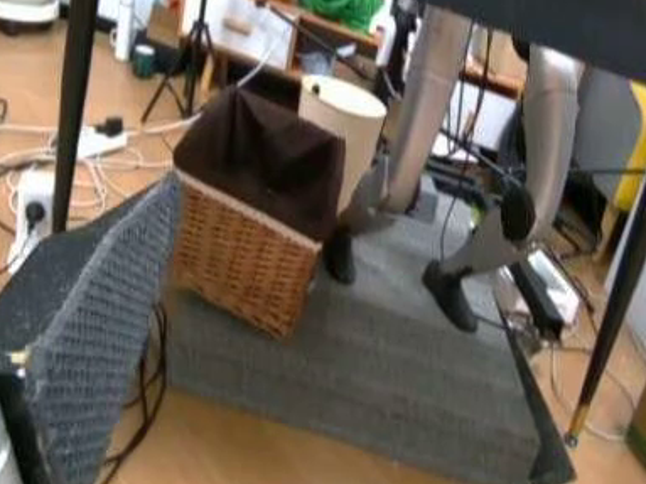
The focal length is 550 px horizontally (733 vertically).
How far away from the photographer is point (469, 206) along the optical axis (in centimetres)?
201.0

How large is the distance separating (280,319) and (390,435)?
0.932ft

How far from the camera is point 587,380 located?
1.22 m

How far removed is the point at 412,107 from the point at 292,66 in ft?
4.56

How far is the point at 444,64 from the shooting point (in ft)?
3.41

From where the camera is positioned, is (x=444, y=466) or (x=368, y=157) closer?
(x=444, y=466)

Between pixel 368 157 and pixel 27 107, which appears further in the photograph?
pixel 27 107

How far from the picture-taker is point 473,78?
2.35m

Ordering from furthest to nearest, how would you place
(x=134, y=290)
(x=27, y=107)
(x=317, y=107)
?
(x=27, y=107) → (x=317, y=107) → (x=134, y=290)

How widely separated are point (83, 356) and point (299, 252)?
3.253 ft

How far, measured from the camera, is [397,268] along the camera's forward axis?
1.48 meters

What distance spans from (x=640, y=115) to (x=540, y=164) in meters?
1.24

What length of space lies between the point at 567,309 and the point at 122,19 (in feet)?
6.62

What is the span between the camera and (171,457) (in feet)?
3.32

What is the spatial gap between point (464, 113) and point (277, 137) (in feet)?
4.58

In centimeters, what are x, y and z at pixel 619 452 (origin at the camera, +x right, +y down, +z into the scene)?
(74.9, 39.7, 135.3)

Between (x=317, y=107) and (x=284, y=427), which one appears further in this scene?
(x=317, y=107)

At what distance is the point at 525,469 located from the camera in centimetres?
112.5

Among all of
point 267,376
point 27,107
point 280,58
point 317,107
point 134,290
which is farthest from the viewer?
point 280,58

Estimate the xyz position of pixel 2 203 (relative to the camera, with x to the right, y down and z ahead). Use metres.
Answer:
(-0.809, -0.077, 1.431)

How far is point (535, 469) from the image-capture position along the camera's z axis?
1158 mm

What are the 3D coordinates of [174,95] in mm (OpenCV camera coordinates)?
(-608, -459, 2274)

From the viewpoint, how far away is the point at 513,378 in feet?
4.10
